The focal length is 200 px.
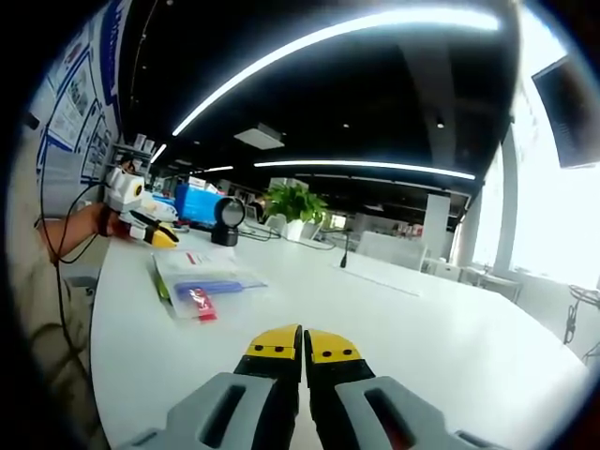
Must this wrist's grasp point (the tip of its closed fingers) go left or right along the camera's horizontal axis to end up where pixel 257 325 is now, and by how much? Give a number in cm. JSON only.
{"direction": "left", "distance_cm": 6.6}

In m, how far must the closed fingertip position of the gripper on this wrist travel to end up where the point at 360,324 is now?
0.137

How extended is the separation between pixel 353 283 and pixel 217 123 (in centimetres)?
476.0

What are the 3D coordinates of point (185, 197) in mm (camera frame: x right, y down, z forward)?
(-528, -143, 705)

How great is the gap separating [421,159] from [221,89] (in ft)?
12.320

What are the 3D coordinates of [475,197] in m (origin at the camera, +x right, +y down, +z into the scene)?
(3.839, -0.794, 3.412)

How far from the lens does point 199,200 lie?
0.753 metres

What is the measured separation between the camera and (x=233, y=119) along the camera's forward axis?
11.498 feet

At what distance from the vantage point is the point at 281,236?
1.081m

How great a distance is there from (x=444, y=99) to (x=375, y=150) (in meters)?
1.984

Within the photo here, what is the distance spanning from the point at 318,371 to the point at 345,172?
16.170ft

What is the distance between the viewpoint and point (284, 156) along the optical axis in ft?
15.495

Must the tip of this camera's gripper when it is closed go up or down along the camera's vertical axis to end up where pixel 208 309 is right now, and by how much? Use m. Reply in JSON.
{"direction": "down", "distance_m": 0.024}

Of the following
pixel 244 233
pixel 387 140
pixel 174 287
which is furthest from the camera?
pixel 387 140

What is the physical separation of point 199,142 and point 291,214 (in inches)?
219.39

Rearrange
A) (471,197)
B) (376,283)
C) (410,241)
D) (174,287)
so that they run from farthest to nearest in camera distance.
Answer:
1. (471,197)
2. (410,241)
3. (376,283)
4. (174,287)

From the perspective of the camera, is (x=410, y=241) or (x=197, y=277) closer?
(x=197, y=277)

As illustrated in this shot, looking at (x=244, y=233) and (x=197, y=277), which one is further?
(x=244, y=233)

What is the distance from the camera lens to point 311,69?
6.298ft

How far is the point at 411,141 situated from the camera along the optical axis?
2858 mm

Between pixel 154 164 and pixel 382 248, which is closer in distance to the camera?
pixel 382 248

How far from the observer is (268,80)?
7.324ft

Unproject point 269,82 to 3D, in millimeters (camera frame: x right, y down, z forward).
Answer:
(-614, -2203, 2277)

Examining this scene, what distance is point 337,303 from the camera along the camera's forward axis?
0.301m

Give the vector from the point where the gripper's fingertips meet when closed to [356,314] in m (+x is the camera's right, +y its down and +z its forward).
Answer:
(0.055, 0.067, 0.141)

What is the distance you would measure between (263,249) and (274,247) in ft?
0.333

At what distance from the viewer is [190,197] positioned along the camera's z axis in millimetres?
720
